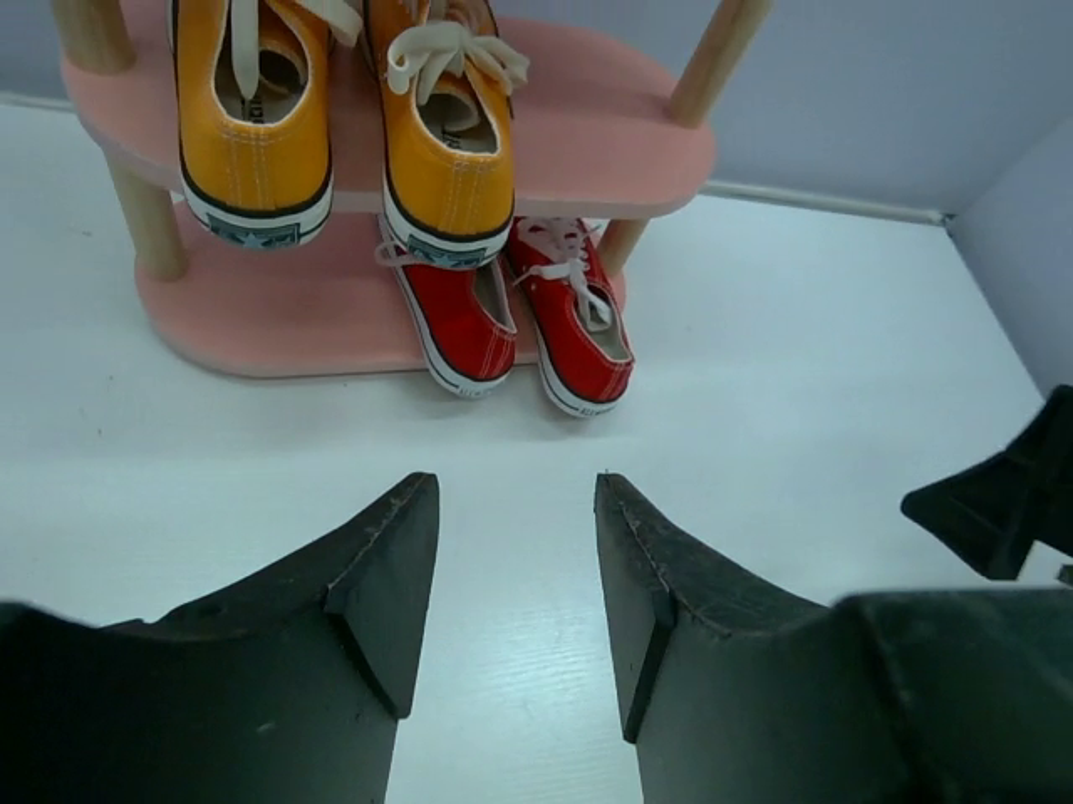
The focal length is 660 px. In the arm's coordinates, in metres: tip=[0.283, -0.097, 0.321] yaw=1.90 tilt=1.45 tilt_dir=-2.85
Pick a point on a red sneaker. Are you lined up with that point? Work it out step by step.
Red sneaker: at (587, 359)
Going straight down, the gripper lands at: (391, 695)
Gap right in the image ~ 0.107 m
Gap up in the image ~ 0.217 m
Image right, in the arm's axes = (cos(yaw), sin(yaw)) = (cos(1.90), sin(1.90)) = (-0.323, 0.946)
Image up, in the arm's axes = (-sin(yaw), cos(yaw)) = (-0.946, -0.323)
Move = gap right * image right + gap up * image up = 0.107 * (-0.323, 0.946) + 0.217 * (-0.946, -0.323) = (-0.240, 0.031) m
New position = tip + move = (0.283, -0.097) + (-0.240, 0.031) = (0.043, -0.066) m
Length of the move = sqrt((-0.240)**2 + 0.031**2) = 0.242 m
Lined up (within 0.02 m)? 0.242 >= 0.02, so no
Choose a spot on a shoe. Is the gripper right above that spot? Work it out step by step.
Shoe: at (445, 67)
Going straight down, the gripper lands at: (391, 695)
Gap right in the image ~ -0.026 m (measured parallel to the ground, though from here the point appears right of the landing spot)
Gap up in the image ~ 0.239 m
Image right, in the arm's axes = (cos(yaw), sin(yaw)) = (cos(1.90), sin(1.90)) = (-0.323, 0.946)
Image up, in the arm's axes = (-sin(yaw), cos(yaw)) = (-0.946, -0.323)
Move = gap right * image right + gap up * image up = -0.026 * (-0.323, 0.946) + 0.239 * (-0.946, -0.323) = (-0.218, -0.102) m
New position = tip + move = (0.283, -0.097) + (-0.218, -0.102) = (0.065, -0.199) m
Length of the move = sqrt((-0.218)**2 + (-0.102)**2) = 0.241 m
Lined up (within 0.02 m)? 0.241 >= 0.02, so no
